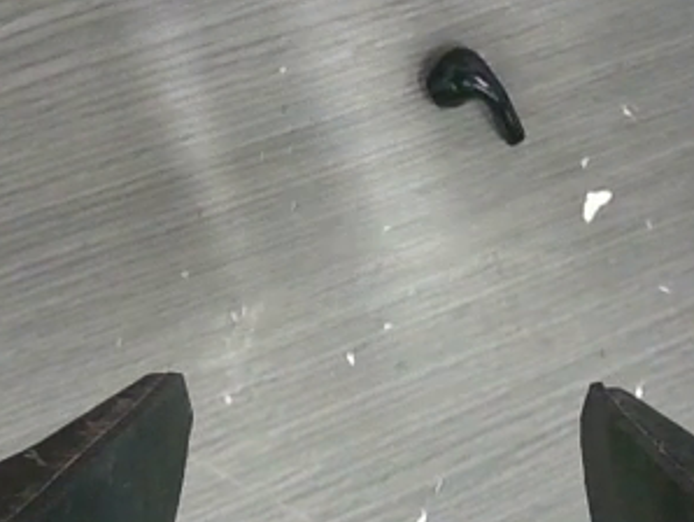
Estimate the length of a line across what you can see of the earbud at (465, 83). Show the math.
Real size ≈ 2.4 cm
Edge pixels: (432, 65), (514, 110)
Apparent size = √((514 − 432)² + (110 − 65)²) = 94 px
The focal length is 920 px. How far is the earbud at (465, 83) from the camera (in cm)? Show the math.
Distance from the camera = focal length × real size / apparent size = 920 × 2.4 / 94 = 23.5 cm
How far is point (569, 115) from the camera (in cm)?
25.2
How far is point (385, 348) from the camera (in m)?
0.251
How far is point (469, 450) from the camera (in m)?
0.268
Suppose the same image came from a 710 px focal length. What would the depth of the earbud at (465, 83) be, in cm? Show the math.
Distance from the camera = focal length × real size / apparent size = 710 × 2.4 / 94 = 18.1 cm
